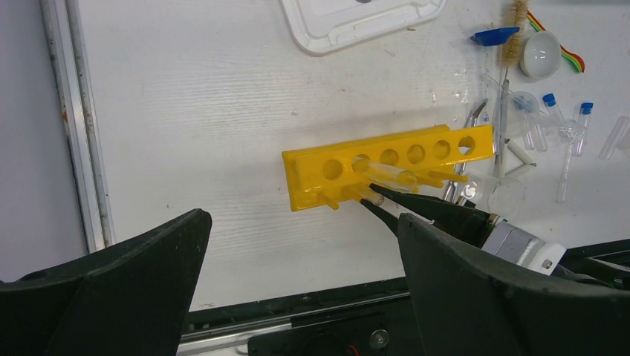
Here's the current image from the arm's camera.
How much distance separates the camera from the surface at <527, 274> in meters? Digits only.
0.079
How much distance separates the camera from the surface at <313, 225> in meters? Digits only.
0.433
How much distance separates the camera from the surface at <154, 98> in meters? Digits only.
0.372
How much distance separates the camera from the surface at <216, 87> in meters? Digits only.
0.384
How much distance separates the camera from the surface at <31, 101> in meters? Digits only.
0.344
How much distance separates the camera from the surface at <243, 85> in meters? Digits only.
0.390
